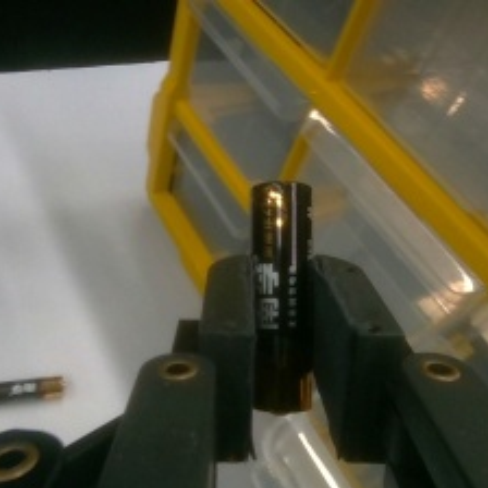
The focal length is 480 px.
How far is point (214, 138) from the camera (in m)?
0.330
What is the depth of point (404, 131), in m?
0.205
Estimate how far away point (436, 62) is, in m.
0.187
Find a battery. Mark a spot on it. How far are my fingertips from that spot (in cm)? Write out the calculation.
Where the fingertips would meet: pixel (274, 289), depth ~ 11.2 cm
Battery: pixel (279, 199), depth ~ 10.0 cm
Ahead = object depth - fingertip depth = 10.0 - 11.2 = -1.2 cm
Right of the fingertips ~ 0.0 cm
Down from the fingertips ~ -2.0 cm
Distance = sqrt(ahead**2 + right**2 + down**2) = sqrt((-1.2)**2 + 0.0**2 + (-2.0)**2) = 2.3 cm
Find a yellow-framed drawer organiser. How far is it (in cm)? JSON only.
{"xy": [482, 123], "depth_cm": 17.8}
